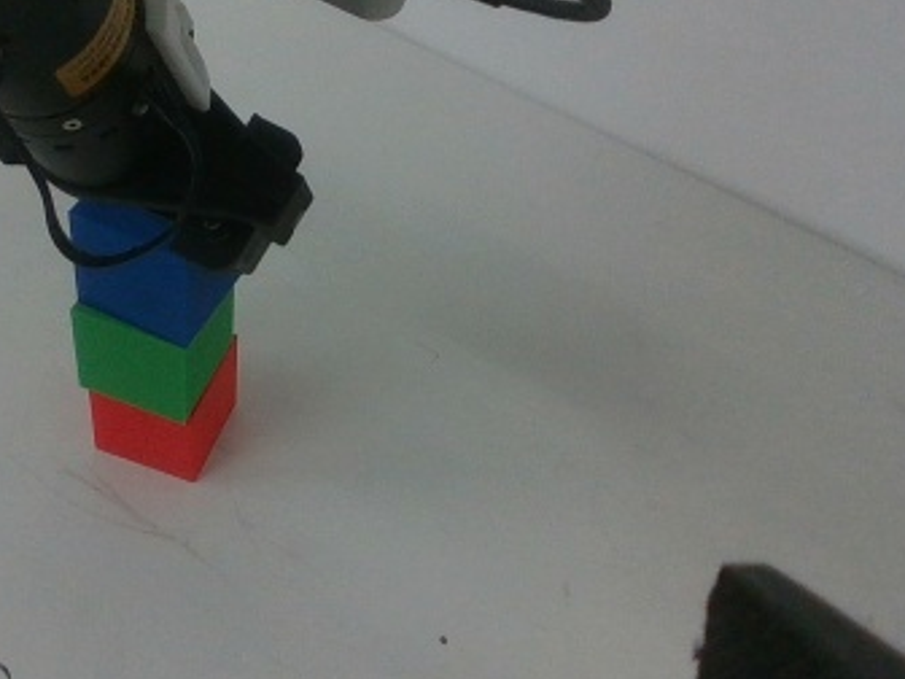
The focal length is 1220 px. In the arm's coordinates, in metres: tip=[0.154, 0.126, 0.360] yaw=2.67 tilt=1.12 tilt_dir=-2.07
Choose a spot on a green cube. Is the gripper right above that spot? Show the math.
Green cube: at (144, 370)
Going straight down, the gripper lands: below the image
Gap right in the image ~ -0.045 m
Gap up in the image ~ 0.270 m
Image right, in the arm's axes = (cos(yaw), sin(yaw)) = (cos(2.67), sin(2.67)) = (-0.891, 0.454)
Image up, in the arm's axes = (-sin(yaw), cos(yaw)) = (-0.454, -0.891)
Move = gap right * image right + gap up * image up = -0.045 * (-0.891, 0.454) + 0.270 * (-0.454, -0.891) = (-0.082, -0.261) m
Goal = tip + move = (0.154, 0.126) + (-0.082, -0.261) = (0.072, -0.135) m
Length of the move = sqrt((-0.082)**2 + (-0.261)**2) = 0.274 m
Lined up (within 0.02 m)? 0.274 >= 0.02, so no
